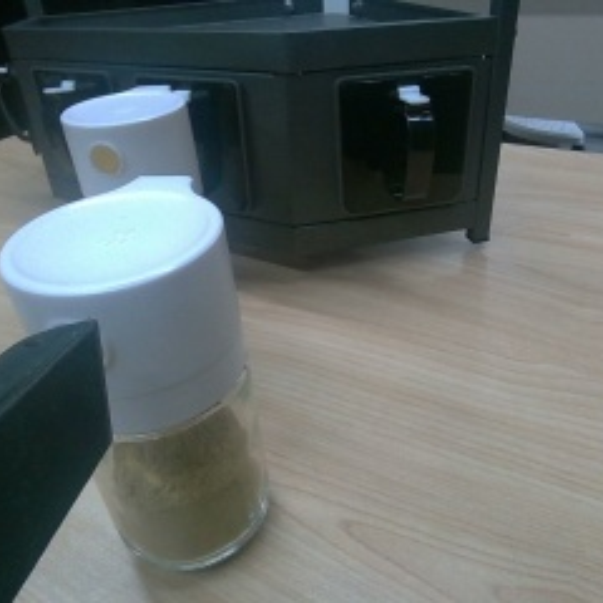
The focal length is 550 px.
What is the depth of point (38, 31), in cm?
40.1
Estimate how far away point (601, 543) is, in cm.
20.8
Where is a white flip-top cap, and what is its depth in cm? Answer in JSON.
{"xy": [116, 260], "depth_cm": 14.2}
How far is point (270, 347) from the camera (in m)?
0.322
